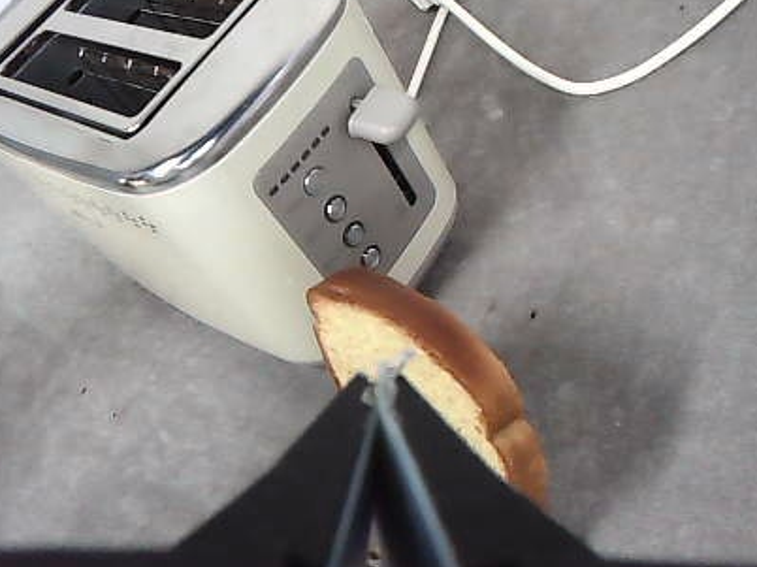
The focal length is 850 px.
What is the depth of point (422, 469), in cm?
9.7
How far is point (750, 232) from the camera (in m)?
0.431
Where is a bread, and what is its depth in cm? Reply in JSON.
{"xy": [371, 317], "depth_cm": 32.0}
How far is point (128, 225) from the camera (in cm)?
40.7
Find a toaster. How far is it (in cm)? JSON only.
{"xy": [172, 85], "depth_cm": 38.2}
